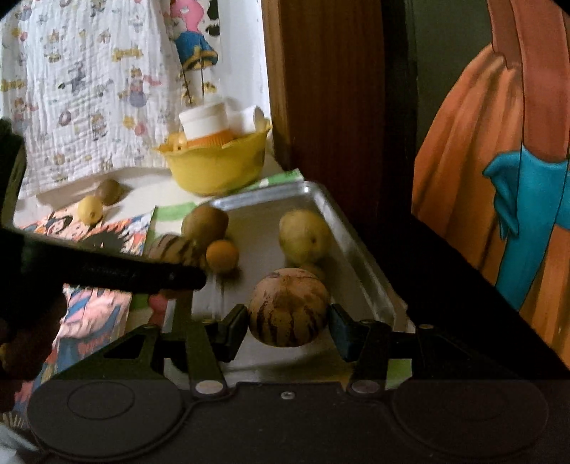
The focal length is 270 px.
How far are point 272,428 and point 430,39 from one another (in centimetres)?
49.4

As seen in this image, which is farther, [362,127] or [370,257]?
[362,127]

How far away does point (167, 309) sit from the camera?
224 millimetres

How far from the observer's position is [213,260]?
26.4 centimetres

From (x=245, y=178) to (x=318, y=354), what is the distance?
0.320 meters

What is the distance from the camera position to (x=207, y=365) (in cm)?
6.5

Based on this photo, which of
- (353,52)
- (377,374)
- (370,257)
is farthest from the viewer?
(353,52)

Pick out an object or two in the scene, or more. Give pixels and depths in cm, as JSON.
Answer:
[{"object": "lemon", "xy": [90, 210], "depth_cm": 38.8}, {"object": "brown round fruit", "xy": [108, 192], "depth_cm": 46.2}]

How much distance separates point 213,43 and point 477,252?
24.70 inches

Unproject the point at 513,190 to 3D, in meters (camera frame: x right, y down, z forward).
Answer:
(0.298, -0.074, 0.250)

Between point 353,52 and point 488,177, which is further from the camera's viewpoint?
point 353,52

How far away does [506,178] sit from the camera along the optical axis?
25.7 cm

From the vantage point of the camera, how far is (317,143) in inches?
18.36

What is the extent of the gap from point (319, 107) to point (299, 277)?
397 millimetres

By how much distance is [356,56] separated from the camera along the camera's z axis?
0.389m

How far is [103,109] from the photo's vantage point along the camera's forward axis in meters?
0.389

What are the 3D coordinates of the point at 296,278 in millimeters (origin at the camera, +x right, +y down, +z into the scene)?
(5, 17, 136)

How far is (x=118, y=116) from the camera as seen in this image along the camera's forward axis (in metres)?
0.409
